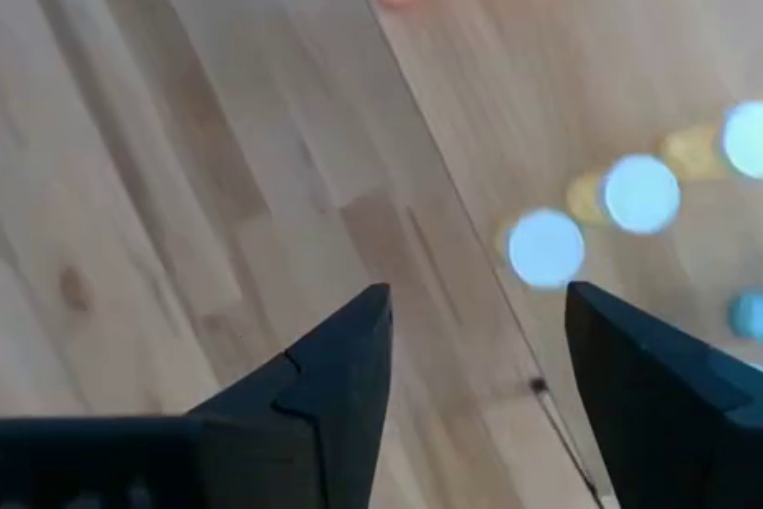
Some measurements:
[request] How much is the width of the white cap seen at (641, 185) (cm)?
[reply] about 3 centimetres
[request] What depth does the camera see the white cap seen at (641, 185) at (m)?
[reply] about 0.18 metres
